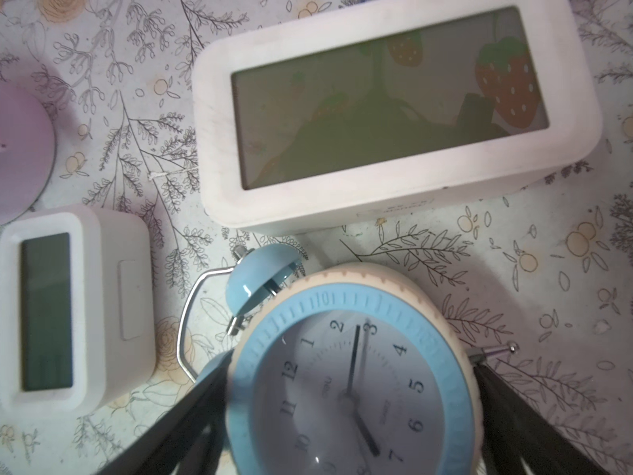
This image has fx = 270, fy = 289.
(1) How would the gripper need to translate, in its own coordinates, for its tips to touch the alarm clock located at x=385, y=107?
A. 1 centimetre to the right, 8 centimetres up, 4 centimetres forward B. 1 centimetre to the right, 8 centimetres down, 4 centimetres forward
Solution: A
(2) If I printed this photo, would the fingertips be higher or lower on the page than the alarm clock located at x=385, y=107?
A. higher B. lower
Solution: B
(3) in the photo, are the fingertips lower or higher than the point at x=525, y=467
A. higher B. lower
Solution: A
